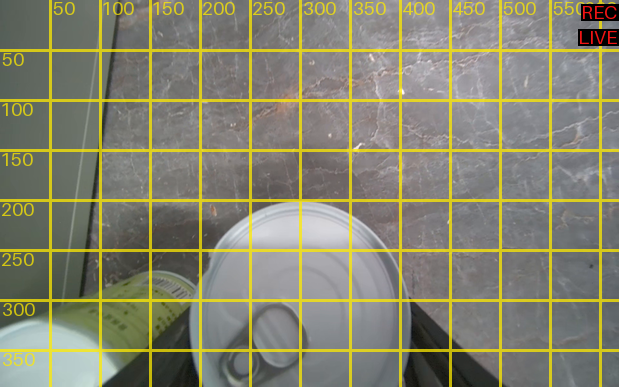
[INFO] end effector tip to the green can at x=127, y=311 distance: 7.3 cm
